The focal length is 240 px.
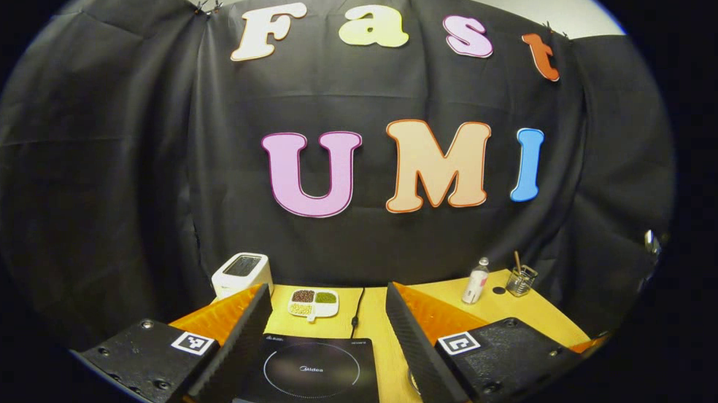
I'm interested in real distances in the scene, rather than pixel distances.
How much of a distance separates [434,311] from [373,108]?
2.355ft

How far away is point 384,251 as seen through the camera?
79.5cm

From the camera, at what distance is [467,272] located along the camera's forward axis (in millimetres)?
852

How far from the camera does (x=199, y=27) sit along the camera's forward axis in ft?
1.807

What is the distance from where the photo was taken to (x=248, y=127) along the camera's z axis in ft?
2.234

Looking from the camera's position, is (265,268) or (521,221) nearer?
(265,268)

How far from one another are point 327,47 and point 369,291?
99.4 cm

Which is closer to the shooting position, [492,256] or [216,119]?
[216,119]

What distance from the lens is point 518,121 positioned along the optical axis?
722 millimetres

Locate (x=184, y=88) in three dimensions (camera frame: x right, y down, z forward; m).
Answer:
(-0.664, -0.489, 0.607)

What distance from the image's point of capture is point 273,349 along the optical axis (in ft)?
1.372

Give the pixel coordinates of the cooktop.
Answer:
(309, 380)

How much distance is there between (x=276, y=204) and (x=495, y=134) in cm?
84.4

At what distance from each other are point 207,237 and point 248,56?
2.613ft

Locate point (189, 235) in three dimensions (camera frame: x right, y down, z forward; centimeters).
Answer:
(-63.4, 16.1, 70.7)

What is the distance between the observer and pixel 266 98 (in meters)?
0.668

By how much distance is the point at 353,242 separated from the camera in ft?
2.554
